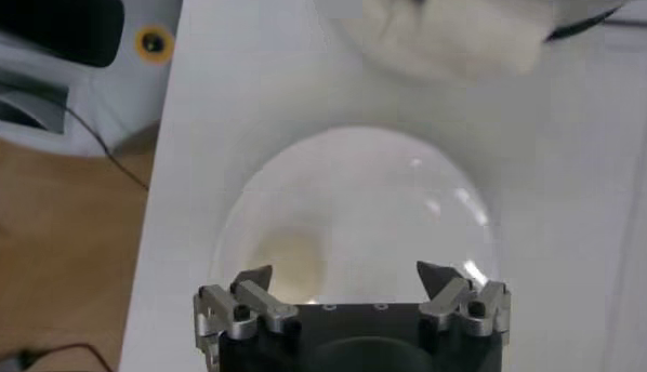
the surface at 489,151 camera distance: 42.3 centimetres
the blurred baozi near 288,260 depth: 38.6 centimetres
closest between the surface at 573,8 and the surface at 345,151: The surface at 573,8
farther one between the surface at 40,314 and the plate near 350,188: The surface at 40,314
